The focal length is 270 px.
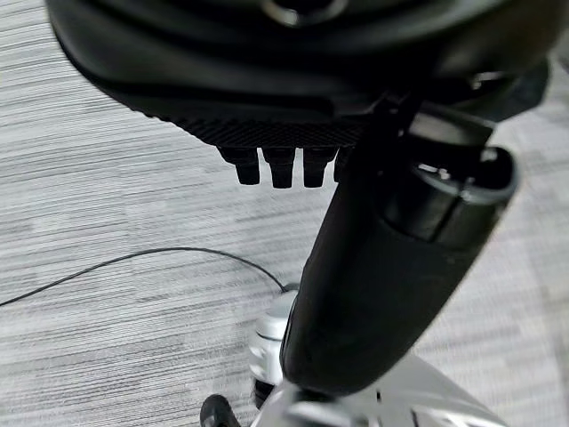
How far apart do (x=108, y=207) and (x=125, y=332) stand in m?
0.288

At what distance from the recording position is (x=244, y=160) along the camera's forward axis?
12.9 cm

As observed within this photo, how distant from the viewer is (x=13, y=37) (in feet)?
2.278

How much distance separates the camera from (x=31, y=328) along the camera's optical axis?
59.3 centimetres

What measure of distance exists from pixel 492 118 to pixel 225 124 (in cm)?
5.8

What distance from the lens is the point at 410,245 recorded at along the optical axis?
0.052 metres

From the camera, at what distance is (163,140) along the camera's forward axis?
26.36 inches

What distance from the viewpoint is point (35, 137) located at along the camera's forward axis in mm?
653

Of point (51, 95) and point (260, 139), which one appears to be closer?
point (260, 139)

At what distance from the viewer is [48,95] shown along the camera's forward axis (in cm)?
67.3

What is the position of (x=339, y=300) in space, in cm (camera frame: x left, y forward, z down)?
(-1.0, 6.4, 1.8)

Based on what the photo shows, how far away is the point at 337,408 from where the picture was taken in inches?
4.43

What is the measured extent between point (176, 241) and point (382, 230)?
2.159ft

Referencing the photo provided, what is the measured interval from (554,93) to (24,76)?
144.5 cm

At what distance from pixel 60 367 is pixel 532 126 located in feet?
4.332

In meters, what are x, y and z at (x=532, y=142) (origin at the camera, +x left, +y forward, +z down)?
(-0.646, 0.743, -0.227)

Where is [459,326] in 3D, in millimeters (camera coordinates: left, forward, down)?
(-387, 651, 243)

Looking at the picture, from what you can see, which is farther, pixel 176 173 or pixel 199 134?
pixel 176 173

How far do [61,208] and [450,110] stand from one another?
0.819m

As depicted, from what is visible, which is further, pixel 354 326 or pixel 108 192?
pixel 108 192

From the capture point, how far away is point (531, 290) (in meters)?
0.677
